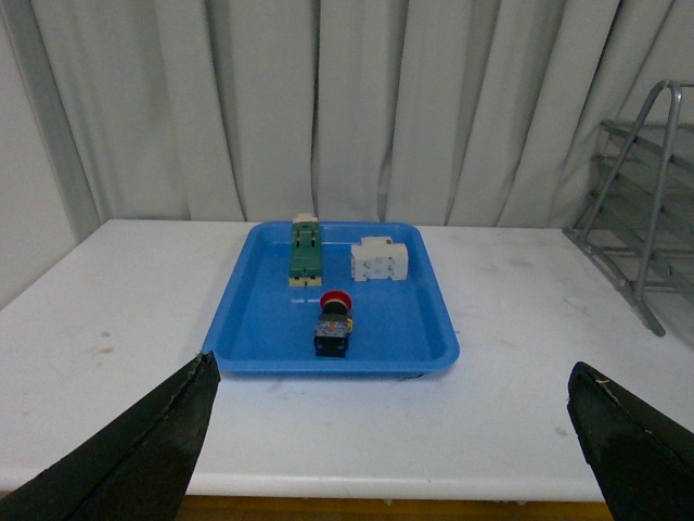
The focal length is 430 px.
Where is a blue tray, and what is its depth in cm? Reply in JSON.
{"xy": [261, 330], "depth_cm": 51.4}
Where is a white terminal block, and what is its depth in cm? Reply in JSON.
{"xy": [380, 257], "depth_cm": 59.9}
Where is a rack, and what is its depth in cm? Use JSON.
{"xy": [634, 230], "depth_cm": 60.5}
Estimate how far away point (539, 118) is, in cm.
62.0
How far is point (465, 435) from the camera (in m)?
0.39
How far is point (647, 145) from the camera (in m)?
0.55
